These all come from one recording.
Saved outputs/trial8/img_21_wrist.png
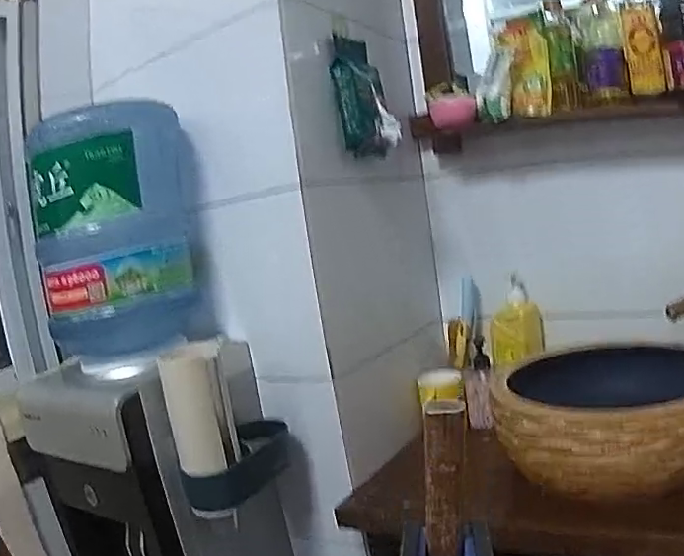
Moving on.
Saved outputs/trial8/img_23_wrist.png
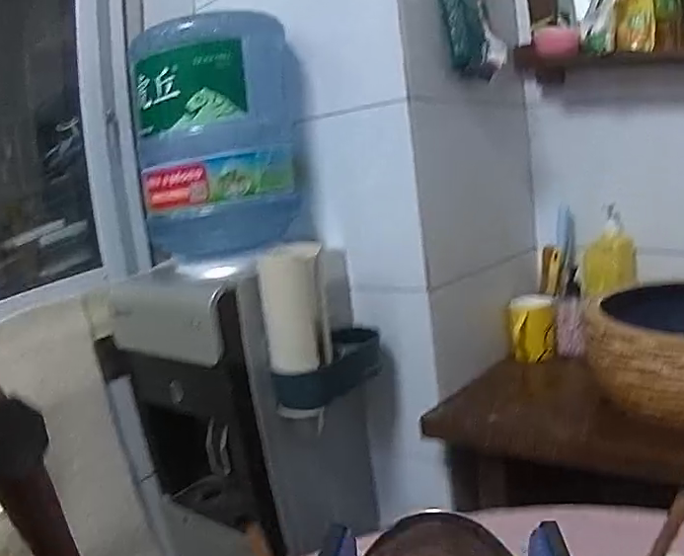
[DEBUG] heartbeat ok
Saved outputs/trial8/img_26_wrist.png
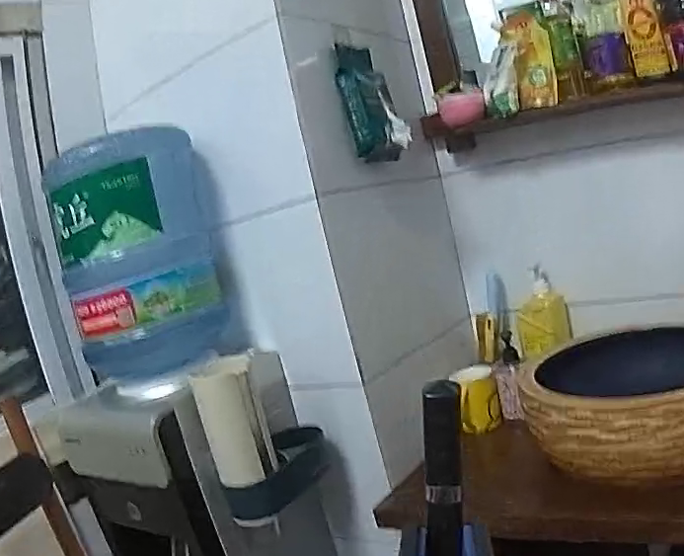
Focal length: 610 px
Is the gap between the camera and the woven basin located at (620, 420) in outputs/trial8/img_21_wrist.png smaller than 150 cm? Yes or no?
yes
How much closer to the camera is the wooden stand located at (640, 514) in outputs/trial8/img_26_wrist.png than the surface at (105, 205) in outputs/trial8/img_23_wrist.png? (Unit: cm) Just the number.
43.7
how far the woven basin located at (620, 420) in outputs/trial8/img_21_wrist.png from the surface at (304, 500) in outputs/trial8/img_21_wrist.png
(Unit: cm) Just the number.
57.5
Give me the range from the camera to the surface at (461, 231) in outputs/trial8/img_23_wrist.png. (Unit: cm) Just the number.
101.2
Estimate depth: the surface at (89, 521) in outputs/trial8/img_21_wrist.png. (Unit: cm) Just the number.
94.1
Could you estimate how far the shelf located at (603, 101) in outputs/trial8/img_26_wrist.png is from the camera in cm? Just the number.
92.8
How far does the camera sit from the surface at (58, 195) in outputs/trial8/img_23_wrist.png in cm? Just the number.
106.9
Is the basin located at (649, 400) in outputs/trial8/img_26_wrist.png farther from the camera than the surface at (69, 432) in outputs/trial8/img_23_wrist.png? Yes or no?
no
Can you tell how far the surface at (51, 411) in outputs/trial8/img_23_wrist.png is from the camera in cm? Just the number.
96.8
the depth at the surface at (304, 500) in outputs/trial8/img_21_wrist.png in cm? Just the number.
100.8
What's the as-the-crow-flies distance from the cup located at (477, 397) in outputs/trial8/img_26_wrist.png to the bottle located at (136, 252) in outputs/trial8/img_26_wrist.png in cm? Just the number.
65.3
